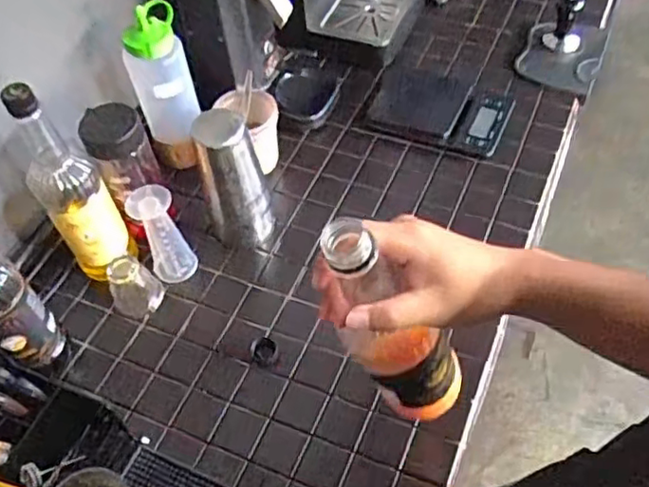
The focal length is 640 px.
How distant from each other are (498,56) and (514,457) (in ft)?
3.197

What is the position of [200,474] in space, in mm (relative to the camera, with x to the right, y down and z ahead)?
(-131, 244, 669)

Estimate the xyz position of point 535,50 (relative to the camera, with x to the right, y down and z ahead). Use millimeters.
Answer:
(342, -312, 1035)

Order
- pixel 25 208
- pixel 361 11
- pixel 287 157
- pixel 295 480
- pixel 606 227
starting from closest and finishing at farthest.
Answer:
pixel 295 480
pixel 25 208
pixel 287 157
pixel 361 11
pixel 606 227

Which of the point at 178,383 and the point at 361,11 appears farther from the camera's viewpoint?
the point at 361,11

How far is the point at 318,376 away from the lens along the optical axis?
0.727 meters

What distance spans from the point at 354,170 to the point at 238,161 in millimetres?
210

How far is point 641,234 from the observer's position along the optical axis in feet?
6.243

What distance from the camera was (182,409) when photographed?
719mm

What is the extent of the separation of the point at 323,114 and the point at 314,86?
0.148 feet

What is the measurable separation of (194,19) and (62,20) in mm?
174

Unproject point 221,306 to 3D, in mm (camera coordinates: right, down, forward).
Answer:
(-131, 80, 807)

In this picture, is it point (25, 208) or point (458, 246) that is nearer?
point (458, 246)

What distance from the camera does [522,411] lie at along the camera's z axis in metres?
1.573

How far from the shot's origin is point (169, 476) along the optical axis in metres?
0.666

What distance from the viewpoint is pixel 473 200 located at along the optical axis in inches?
34.72

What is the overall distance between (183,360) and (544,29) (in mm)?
781

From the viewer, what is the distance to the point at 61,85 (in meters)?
0.836

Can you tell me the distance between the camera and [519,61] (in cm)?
102.9

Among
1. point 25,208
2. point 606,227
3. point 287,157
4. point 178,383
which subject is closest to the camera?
point 178,383

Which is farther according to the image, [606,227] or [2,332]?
[606,227]

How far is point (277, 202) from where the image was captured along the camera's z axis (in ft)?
2.968

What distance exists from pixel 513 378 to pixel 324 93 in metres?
0.947
